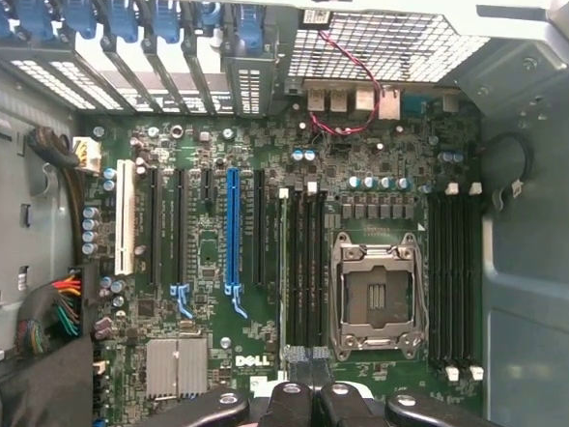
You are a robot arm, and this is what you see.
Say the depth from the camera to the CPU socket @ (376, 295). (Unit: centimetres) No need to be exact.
The CPU socket @ (376, 295) sits 31 centimetres from the camera.
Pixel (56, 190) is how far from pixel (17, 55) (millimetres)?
Measured in 3D, the distance from pixel (17, 55) to pixel (56, 190) is 101 millimetres.
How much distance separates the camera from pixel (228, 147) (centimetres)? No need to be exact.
Relative to the camera, pixel (228, 147) sits at a depth of 31 centimetres.
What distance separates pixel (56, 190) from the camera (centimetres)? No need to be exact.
Pixel (56, 190) is at a depth of 27 centimetres.
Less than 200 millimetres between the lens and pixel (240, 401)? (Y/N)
Y
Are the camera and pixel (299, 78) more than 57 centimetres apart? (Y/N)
N
